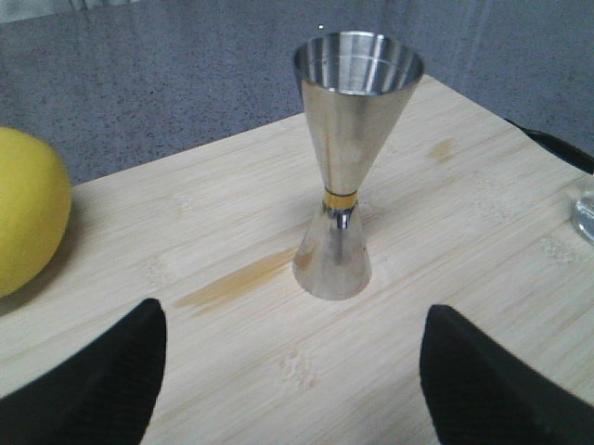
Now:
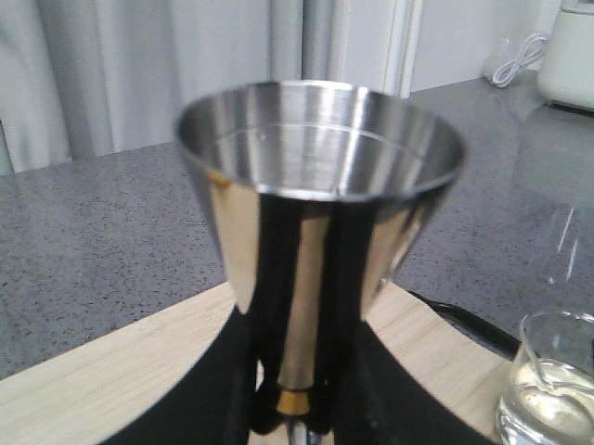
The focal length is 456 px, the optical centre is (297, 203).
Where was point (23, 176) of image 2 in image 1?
[139, 5]
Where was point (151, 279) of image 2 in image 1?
[270, 98]
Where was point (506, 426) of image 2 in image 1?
[581, 215]
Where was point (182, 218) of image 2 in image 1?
[288, 50]
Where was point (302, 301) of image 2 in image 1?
moved
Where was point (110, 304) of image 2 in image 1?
[240, 114]
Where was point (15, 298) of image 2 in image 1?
[163, 103]
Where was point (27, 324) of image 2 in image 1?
[178, 123]
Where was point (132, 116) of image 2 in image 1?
out of view
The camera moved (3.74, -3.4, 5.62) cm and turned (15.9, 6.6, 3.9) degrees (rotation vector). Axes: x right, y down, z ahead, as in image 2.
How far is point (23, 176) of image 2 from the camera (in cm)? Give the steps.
In image 1: (139, 5)
Lens distortion: small
Without the rotation = (139, 5) rotated by (-15.9, -6.6, -3.9) degrees = (83, 149)
Shift in x = 83 − 23 = 60 px
Pixels from centre = 83 − 297 = -214 px
Depth = (focal length × move right − pixels from centre × move ahead) ÷ shift = (456 × 3.74 − (-214) × 5.62) ÷ 60 = (1705.44 − (-1202.68)) ÷ 60 = 2908.12 ÷ 60 = 48.5 cm
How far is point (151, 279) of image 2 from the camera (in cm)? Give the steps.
In image 1: (270, 98)
Lens distortion: small
Without the rotation = (270, 98) rotated by (-15.9, -6.6, -3.9) degrees = (215, 230)
Shift in x = 215 − 151 = 64 px
Pixels from centre = 215 − 297 = -82 px
Depth = (focal length × move right − pixels from centre × move ahead) ÷ shift = (456 × 3.74 − (-82) × 5.62) ÷ 64 = (1705.44 − (-460.84)) ÷ 64 = 2166.28 ÷ 64 = 33.8 cm
